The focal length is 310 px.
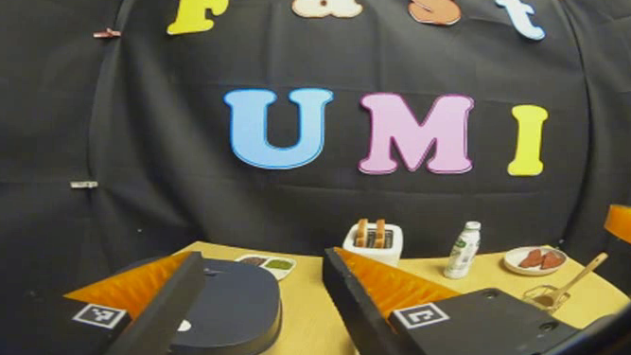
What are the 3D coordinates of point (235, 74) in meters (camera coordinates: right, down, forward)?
(-0.245, -0.362, 0.859)

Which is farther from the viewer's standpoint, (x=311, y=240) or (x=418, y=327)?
(x=311, y=240)

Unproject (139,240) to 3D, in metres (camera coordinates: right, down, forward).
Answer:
(-0.671, 0.310, 1.020)

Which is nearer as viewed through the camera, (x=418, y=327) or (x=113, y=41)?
(x=418, y=327)

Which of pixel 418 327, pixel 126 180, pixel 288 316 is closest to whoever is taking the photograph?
pixel 418 327

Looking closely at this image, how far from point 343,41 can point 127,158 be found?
890 mm

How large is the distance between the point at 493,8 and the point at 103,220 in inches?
66.78

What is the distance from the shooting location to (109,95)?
906mm

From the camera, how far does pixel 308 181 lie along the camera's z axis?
87.9cm

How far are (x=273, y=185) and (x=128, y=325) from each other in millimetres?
821

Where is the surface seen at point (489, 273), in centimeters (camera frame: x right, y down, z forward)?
(42.8, 27.5, 61.4)

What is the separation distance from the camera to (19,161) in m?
0.616

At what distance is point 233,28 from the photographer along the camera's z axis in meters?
0.844

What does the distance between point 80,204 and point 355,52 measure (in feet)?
3.830

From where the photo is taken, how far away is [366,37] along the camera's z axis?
812 mm

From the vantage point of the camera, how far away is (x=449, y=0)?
75.2 cm

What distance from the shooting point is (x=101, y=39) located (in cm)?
85.0

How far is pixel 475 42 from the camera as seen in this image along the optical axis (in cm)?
77.0

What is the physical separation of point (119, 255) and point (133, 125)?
24.42 inches

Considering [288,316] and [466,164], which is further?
[466,164]

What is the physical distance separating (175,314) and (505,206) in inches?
39.54

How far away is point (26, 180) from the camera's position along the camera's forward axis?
654 millimetres

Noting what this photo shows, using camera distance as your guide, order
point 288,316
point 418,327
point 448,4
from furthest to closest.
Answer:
point 448,4
point 288,316
point 418,327
